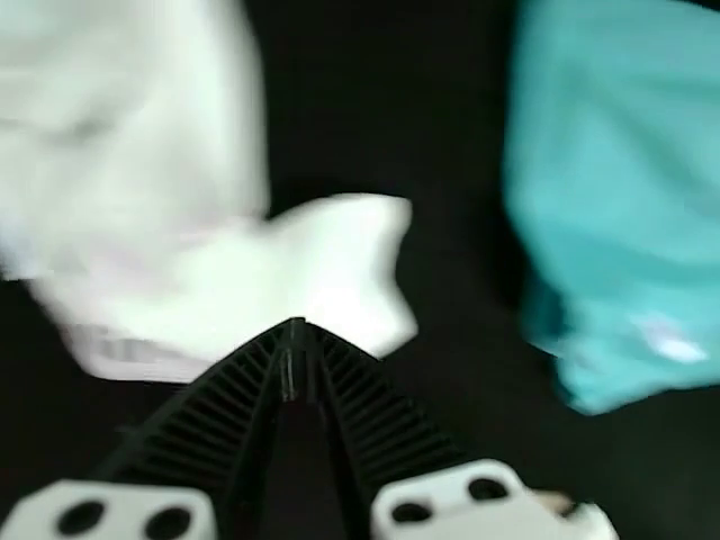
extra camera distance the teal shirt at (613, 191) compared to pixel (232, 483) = 9.9 centimeters.
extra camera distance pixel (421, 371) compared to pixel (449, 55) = 5.1 centimeters.
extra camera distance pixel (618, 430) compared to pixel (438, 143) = 5.1 centimeters.
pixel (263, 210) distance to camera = 18.2 centimeters.
